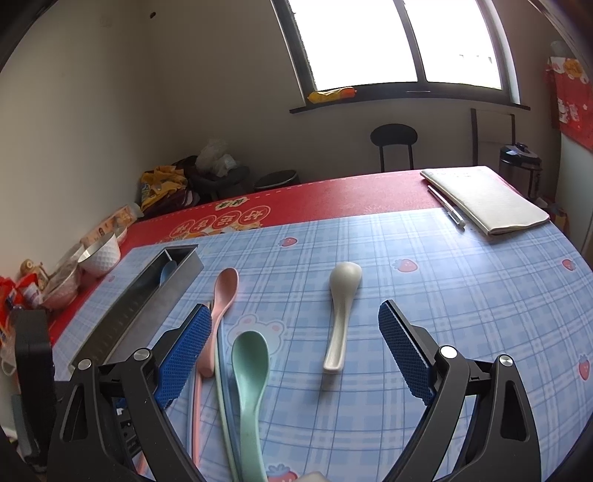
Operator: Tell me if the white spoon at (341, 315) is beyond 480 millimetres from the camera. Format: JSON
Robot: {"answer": false}
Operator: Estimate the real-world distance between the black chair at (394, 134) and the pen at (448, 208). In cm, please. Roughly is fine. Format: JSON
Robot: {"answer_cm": 86}
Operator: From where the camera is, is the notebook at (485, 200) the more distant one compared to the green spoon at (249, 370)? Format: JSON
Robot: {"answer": true}
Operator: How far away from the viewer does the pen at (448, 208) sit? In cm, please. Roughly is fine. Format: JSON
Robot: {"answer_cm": 30}
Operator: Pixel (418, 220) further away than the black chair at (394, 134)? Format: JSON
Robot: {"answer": false}
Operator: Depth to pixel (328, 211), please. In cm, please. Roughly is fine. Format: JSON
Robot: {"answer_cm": 41}
